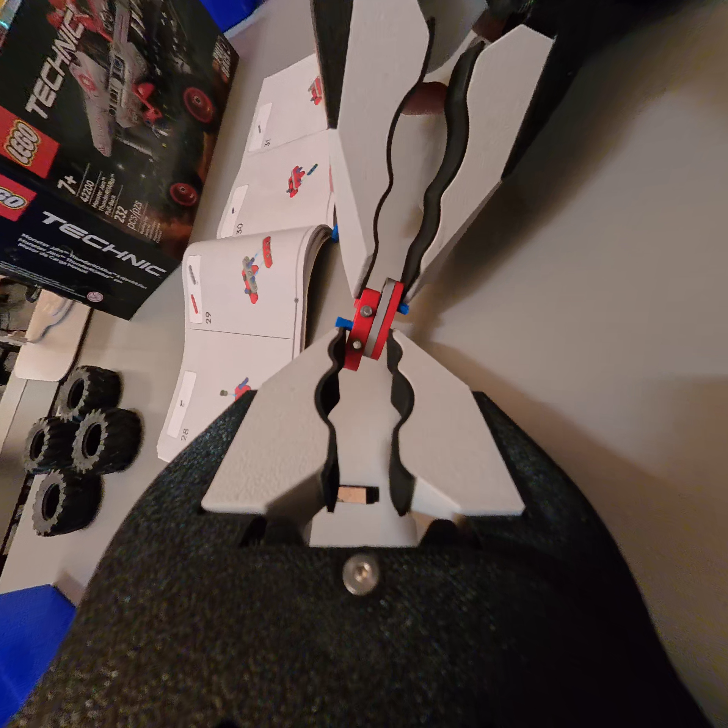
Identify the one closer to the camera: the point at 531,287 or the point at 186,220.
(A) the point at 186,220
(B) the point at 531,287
(B) the point at 531,287
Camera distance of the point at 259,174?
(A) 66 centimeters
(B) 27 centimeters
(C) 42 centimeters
(B) 27 centimeters
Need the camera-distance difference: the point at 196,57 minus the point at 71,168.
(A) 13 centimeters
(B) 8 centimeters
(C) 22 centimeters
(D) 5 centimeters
(B) 8 centimeters
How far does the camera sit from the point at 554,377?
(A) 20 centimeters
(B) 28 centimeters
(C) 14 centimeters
(C) 14 centimeters
